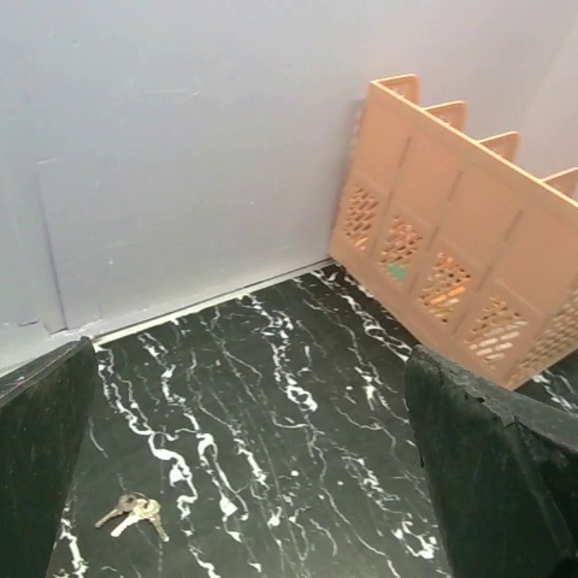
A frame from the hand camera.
The axial distance from the jaws to the key at (127, 502) is 0.085 meters.
Lining my fingers up with the key at (127, 502) takes a sideways move of 0.122 meters to the left.
